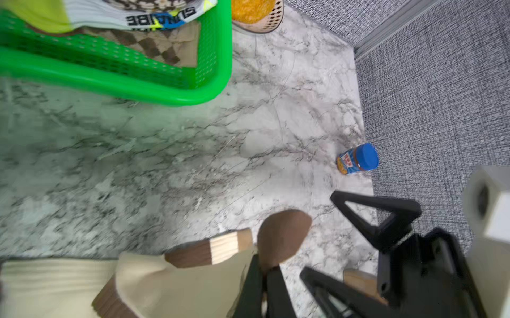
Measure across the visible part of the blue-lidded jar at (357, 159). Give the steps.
Actual size ~ 5.1 cm
Edge pixels: (354, 148), (360, 170)
Size in the image = sqrt((360 - 354)**2 + (170 - 148)**2) = 23 px
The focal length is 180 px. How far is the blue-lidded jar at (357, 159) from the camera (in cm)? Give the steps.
Distance = focal length * actual size / size in the image = 180 * 5.1 / 23 = 39.9 cm
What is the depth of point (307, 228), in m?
0.090
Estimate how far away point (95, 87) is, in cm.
15.9
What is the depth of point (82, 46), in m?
0.226
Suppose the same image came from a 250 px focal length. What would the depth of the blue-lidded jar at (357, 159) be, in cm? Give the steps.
Distance = focal length * actual size / size in the image = 250 * 5.1 / 23 = 55.4 cm
